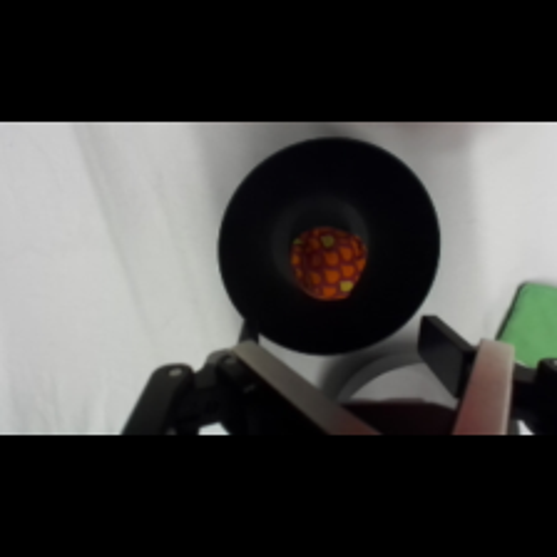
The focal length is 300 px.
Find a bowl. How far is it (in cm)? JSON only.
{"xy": [249, 254], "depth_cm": 27.9}
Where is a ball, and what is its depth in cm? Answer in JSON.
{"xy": [329, 262], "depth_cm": 28.2}
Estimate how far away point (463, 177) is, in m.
0.280
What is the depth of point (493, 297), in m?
0.304
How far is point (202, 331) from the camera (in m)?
0.322
